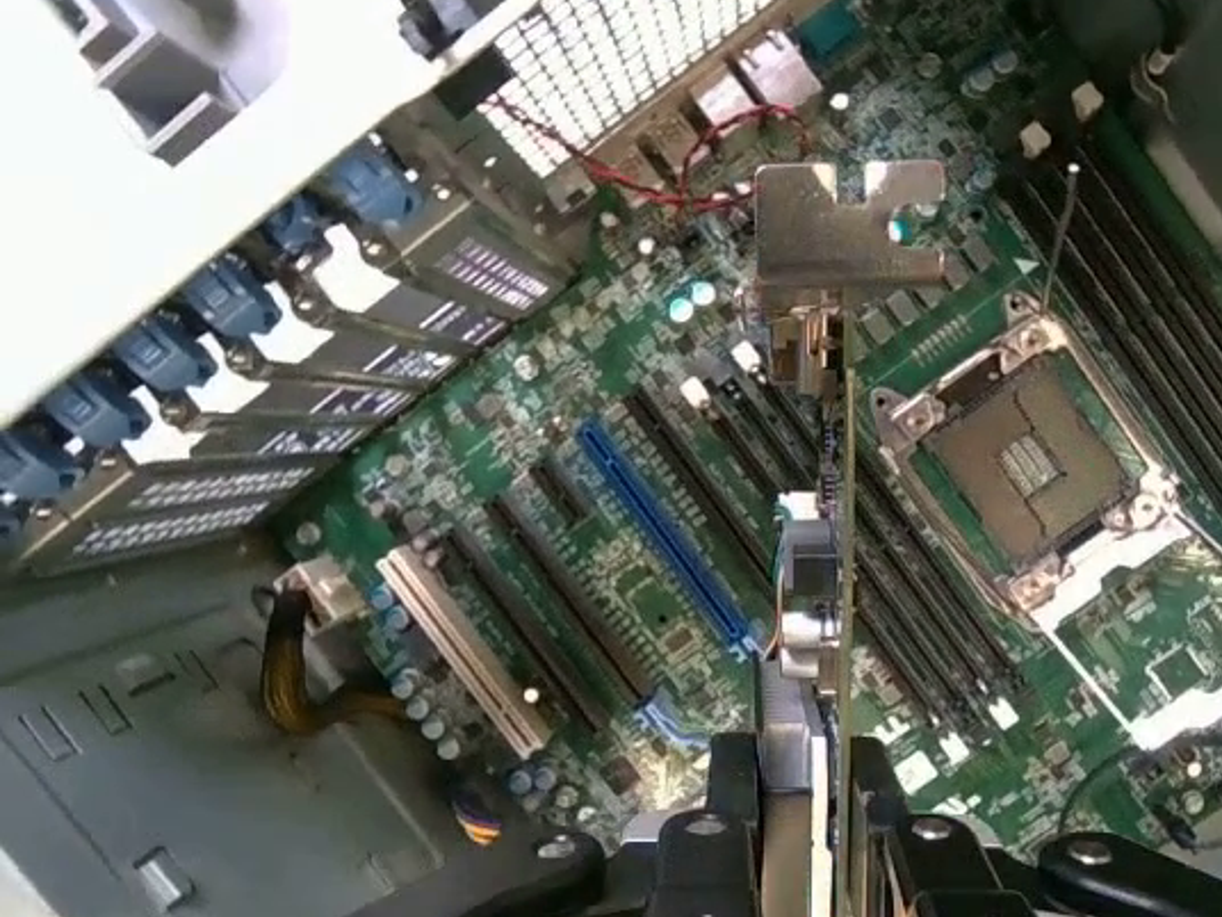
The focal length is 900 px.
Query: Would the processor chip at pixel (1027, 457) make it through a 10 cm-wide passage?
Options: Yes | No
Result: Yes
